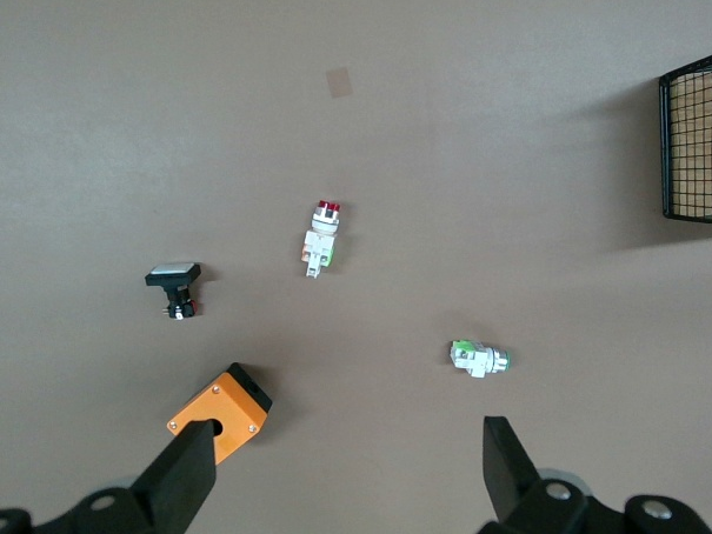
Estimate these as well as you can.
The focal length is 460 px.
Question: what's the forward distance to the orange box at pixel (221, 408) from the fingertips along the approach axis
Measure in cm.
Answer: about 31.0cm

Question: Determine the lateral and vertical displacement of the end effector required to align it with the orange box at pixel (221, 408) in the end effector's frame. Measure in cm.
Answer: left 15.9cm, then down 12.8cm

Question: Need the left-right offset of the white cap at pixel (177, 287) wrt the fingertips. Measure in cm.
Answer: left 21.3cm

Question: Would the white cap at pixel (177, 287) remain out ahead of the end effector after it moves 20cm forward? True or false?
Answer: true

